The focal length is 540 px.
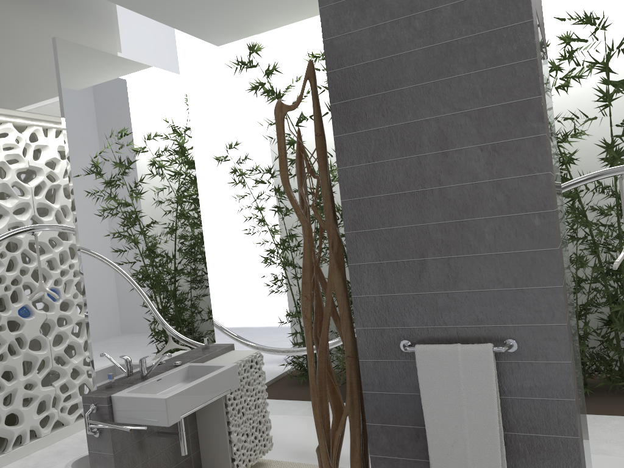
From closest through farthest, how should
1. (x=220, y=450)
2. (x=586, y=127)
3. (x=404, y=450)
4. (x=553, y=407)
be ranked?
(x=553, y=407) → (x=404, y=450) → (x=220, y=450) → (x=586, y=127)

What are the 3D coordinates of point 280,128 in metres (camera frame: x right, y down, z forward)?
(-0.14, -0.47, 2.40)

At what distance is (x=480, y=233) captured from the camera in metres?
2.00

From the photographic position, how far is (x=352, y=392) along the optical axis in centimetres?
239

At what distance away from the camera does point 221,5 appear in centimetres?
518

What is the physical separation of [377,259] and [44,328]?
223 inches

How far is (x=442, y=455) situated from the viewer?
2025mm

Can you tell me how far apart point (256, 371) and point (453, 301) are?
80.9 inches

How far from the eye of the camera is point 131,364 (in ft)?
10.7

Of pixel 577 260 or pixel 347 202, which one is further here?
pixel 577 260

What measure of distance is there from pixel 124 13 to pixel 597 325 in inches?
357

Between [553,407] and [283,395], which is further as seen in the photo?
[283,395]

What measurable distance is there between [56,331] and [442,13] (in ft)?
15.9

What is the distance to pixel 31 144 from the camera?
5.32 metres

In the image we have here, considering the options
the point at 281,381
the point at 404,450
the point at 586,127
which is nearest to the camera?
the point at 404,450

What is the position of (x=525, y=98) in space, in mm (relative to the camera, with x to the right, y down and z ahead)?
(752, -477, 1902)

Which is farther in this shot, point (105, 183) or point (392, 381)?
point (105, 183)

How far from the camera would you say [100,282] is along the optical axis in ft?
10.2

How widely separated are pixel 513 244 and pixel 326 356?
99 centimetres

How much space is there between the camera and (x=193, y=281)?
384cm

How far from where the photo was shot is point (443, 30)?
2013 mm

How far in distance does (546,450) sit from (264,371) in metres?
2.24

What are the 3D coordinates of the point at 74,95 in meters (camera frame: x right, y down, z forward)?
(-1.35, -0.79, 3.07)
